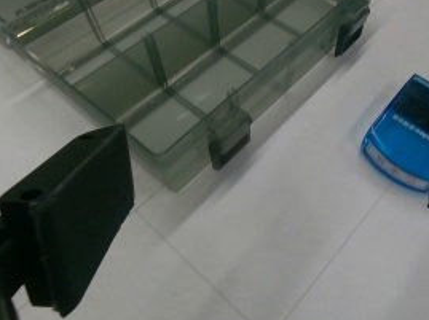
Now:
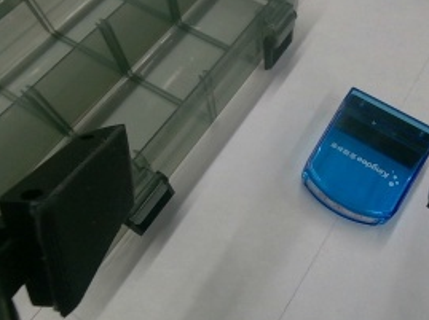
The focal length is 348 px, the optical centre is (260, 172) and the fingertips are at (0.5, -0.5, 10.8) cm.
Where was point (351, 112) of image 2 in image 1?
[412, 93]
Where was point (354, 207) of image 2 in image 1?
[411, 170]
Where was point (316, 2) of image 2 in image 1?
[383, 10]
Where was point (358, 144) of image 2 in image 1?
[417, 119]
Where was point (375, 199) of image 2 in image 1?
out of view
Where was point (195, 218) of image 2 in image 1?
[265, 166]
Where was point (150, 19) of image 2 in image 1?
[238, 8]
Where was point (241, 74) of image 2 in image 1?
[313, 57]
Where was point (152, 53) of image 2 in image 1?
[236, 33]
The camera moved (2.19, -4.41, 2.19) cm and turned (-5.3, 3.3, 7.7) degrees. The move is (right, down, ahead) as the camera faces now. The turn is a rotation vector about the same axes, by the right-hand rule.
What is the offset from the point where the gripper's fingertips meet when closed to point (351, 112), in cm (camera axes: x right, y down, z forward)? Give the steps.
Same point in image 1: (412, 93)
Lens distortion: small
Corrected for the turn = (412, 93) rotated by (5.3, -3.3, -7.7) degrees = (379, 42)
Parallax in y = 42 - 112 = -70 px
Pixels from centre = 42 - 172 = -130 px
Depth = (focal length * move down - pixels from centre * move ahead) / parallax = (348 * (-4.41) - (-130) * 2.19) / (-70) = (-1534.68 - (-284.7)) / (-70) = -1249.98 / (-70) = 17.9 cm
Right of the camera = (x - centre x) * depth / focal length = (351 - 260) * 17.9 / 348 = 4.7 cm
Down from the camera = (y - centre y) * depth / focal length = (112 - 172) * 17.9 / 348 = -3.1 cm
From the fingertips = (right, down, depth) - fingertips = (4.7, -3.1, 17.9) - (0.5, -0.5, 10.8) = (4.2, -2.6, 7.1) cm
Would closing now pinch that exact spot? no
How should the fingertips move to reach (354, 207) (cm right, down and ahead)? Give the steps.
Same point in image 1: (411, 170)
Lens distortion: small
Corrected for the turn = (411, 170) rotated by (5.3, -3.3, -7.7) degrees = (385, 120)
Parallax in y = 120 - 207 = -87 px
Pixels from centre = 120 - 172 = -52 px
Depth = (focal length * move down - pixels from centre * move ahead) / parallax = (348 * (-4.41) - (-52) * 2.19) / (-87) = (-1534.68 - (-113.88)) / (-87) = -1420.8 / (-87) = 16.3 cm
Right of the camera = (x - centre x) * depth / focal length = (354 - 260) * 16.3 / 348 = 4.4 cm
Down from the camera = (y - centre y) * depth / focal length = (207 - 172) * 16.3 / 348 = 1.6 cm
From the fingertips = (right, down, depth) - fingertips = (4.4, 1.6, 16.3) - (0.5, -0.5, 10.8) = (3.9, 2.1, 5.5) cm
Would closing now pinch that exact spot? no
